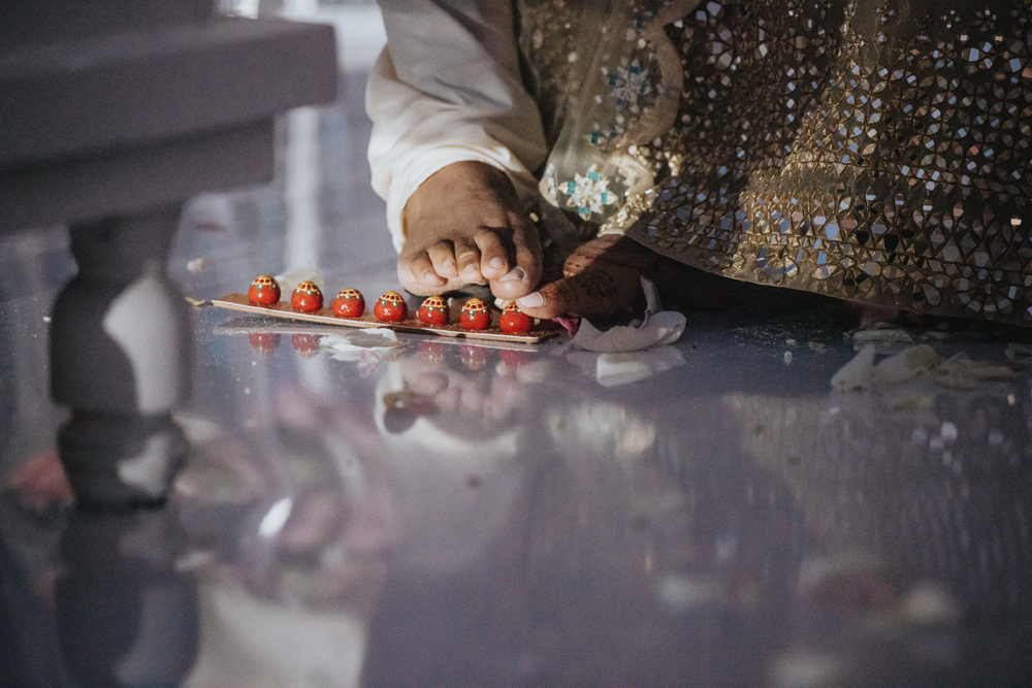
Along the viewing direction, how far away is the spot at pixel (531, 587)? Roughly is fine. Roughly 70 centimeters.
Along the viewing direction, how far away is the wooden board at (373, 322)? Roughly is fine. Roughly 103 centimeters.
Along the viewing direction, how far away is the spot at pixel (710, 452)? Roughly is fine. Roughly 83 centimeters.
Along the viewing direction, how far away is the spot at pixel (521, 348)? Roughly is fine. Roughly 100 centimeters.
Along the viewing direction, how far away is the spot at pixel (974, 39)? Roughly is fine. Roughly 95 centimeters.
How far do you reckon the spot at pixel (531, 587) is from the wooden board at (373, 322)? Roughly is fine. Roughly 36 centimeters.
